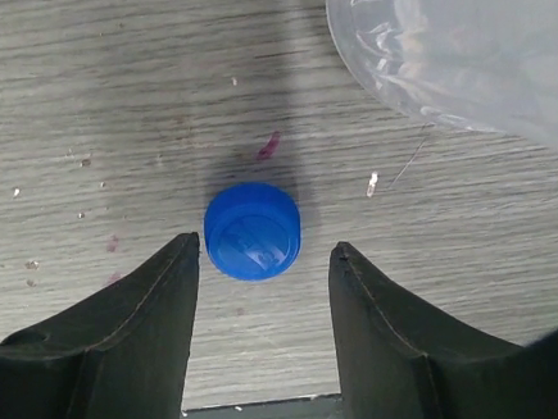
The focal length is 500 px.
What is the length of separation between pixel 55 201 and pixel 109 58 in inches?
1.98

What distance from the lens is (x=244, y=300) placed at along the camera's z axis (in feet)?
0.594

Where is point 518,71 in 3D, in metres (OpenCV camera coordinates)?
(0.069, -0.040, 0.143)

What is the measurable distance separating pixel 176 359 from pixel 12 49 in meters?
0.093

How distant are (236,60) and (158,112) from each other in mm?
27

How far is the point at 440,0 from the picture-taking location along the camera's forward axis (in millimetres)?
131

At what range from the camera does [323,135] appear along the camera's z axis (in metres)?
0.151

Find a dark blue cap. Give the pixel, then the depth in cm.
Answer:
(253,231), 14.4 cm

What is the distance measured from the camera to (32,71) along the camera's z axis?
13.6 centimetres

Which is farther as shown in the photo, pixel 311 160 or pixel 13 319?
pixel 13 319

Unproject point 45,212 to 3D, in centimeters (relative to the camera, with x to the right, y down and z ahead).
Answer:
(-7.4, 0.1, 15.8)

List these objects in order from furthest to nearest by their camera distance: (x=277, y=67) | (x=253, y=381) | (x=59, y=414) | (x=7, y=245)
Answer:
(x=253, y=381)
(x=7, y=245)
(x=277, y=67)
(x=59, y=414)

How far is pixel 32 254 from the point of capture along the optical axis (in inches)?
6.52

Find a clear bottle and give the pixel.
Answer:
(515, 13)

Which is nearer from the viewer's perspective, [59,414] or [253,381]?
[59,414]

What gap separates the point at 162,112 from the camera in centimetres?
14.4

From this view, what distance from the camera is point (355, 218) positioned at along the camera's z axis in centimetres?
16.6

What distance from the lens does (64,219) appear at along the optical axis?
0.160 m

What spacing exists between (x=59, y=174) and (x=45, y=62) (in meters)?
0.035
